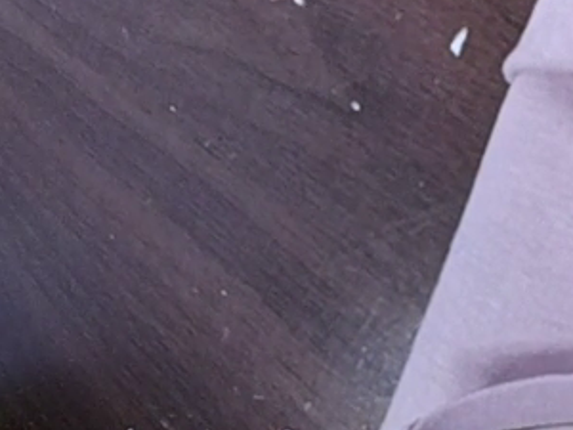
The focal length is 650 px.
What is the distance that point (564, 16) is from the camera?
8.5 centimetres

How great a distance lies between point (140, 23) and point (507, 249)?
10.1cm

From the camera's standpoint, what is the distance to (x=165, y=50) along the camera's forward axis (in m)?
0.142

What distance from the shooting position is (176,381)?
0.147 meters

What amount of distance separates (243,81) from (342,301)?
4.7 cm

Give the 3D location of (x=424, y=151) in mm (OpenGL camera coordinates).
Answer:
(22, 10, -103)

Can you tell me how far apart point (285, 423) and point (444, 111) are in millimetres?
69

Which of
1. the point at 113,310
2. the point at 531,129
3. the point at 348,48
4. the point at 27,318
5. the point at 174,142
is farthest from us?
the point at 27,318

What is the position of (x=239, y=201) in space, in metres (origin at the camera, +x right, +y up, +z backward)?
(-0.009, 0.003, -0.130)

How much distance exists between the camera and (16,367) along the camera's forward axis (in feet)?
0.670

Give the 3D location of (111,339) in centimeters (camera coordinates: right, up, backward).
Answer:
(-4.6, -3.1, -16.3)

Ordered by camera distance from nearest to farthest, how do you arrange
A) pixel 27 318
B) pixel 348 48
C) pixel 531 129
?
1. pixel 531 129
2. pixel 348 48
3. pixel 27 318

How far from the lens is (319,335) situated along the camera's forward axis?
11.9 centimetres

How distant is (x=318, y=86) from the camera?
0.116m

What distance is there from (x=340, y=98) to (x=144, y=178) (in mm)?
57

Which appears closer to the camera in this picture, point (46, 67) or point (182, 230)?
point (182, 230)

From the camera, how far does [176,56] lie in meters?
0.140

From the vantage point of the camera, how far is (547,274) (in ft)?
0.294

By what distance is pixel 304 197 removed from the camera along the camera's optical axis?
0.119m

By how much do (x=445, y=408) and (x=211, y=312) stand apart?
6.2 centimetres

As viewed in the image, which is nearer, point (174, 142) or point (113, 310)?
point (174, 142)

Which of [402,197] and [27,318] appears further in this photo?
[27,318]

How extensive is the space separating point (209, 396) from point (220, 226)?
3.9 centimetres
